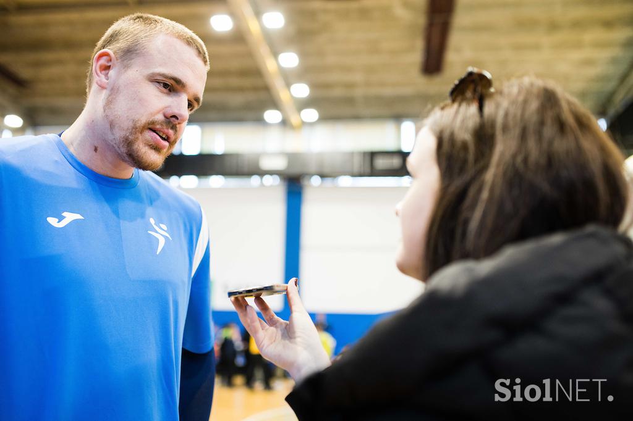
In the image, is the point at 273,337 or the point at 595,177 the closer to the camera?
the point at 595,177

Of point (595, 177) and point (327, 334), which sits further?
point (327, 334)

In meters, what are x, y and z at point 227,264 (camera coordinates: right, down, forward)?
(-2.20, 1.34, 11.99)

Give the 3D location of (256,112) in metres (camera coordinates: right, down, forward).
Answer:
(-1.44, -2.34, 11.54)

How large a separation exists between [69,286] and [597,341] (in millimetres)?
1101

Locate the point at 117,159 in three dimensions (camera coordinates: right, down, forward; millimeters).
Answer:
(-563, -144, 1370)

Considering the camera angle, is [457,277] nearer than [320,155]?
Yes

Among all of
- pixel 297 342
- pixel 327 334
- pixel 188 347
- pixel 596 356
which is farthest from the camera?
pixel 327 334

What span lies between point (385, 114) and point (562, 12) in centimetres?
463

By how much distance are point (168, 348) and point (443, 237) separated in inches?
35.8

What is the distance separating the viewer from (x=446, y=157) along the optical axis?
828mm

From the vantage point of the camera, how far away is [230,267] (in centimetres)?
1197

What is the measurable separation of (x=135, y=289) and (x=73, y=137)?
0.47 m

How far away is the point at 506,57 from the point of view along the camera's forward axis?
8680 millimetres

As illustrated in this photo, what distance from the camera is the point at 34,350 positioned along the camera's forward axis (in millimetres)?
1122

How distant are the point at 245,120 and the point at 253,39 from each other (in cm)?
466

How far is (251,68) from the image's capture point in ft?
31.0

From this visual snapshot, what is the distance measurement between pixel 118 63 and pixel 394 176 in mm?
9556

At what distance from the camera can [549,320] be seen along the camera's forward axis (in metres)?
0.60

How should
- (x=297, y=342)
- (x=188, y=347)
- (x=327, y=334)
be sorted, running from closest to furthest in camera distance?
1. (x=297, y=342)
2. (x=188, y=347)
3. (x=327, y=334)

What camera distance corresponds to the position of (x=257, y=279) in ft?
38.6

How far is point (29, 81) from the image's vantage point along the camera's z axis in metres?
10.1

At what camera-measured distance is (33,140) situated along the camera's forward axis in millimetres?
1288
